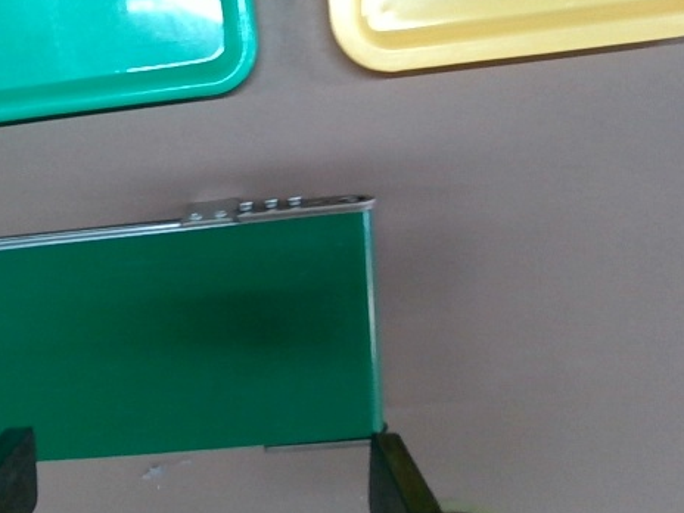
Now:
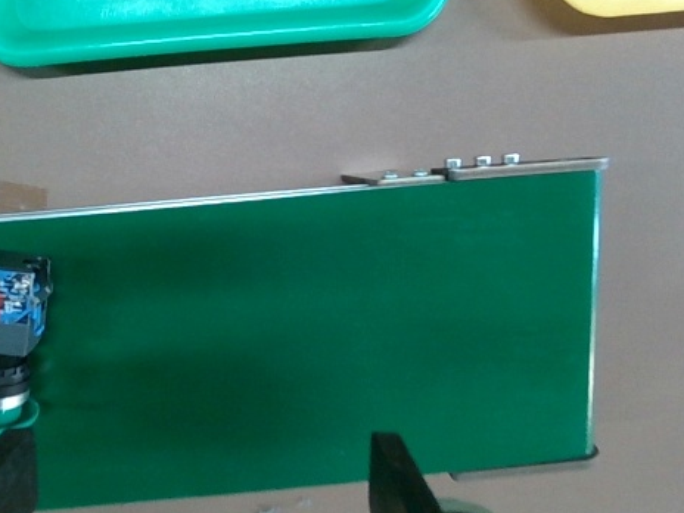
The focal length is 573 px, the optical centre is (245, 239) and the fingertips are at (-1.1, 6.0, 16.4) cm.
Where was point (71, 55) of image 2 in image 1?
out of view
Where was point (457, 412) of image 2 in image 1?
[266, 400]
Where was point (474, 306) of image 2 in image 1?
[269, 320]
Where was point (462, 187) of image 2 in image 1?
[249, 228]
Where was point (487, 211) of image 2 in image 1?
[271, 246]
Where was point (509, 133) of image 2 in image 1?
[325, 161]
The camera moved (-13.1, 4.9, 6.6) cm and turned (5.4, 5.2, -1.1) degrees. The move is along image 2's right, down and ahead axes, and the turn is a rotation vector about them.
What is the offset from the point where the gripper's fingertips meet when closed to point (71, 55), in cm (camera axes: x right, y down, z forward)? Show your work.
In image 1: out of view, so can't triangulate
Estimated depth ≈ 29.5 cm
Right of the camera = (x - centre x) × depth / focal length = (71 - 245) × 29.5 / 573 = -9.0 cm
Down from the camera = (y - centre y) × depth / focal length = (55 - 239) × 29.5 / 573 = -9.5 cm
Offset = (right, down, depth) - fingertips = (-9.0, -9.5, 29.5) - (-1.1, 6.0, 16.4) = (-7.9, -15.5, 13.1) cm
Between the fingers? no
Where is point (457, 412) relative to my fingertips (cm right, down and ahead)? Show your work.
In image 1: (266, 400)
Lens distortion: small
Corrected for the turn = (266, 400) rotated by (-5.4, -5.2, 1.1) degrees = (210, 460)
Disparity in x = 210 - 457 = -247 px
Pixels from centre = 210 - 245 = -35 px
Depth = (focal length × move right - pixels from centre × move ahead) / disparity = (573 × (-13.1) - (-35) × 6.6) / (-247) = (-7506.3 - (-231)) / (-247) = -7275.3 / (-247) = 29.5 cm
Right of the camera = (x - centre x) × depth / focal length = (457 - 245) × 29.5 / 573 = 10.9 cm
Down from the camera = (y - centre y) × depth / focal length = (412 - 239) × 29.5 / 573 = 8.9 cm
Offset = (right, down, depth) - fingertips = (10.9, 8.9, 29.5) - (-1.1, 6.0, 16.4) = (12.0, 2.9, 13.1) cm
Between the fingers? no
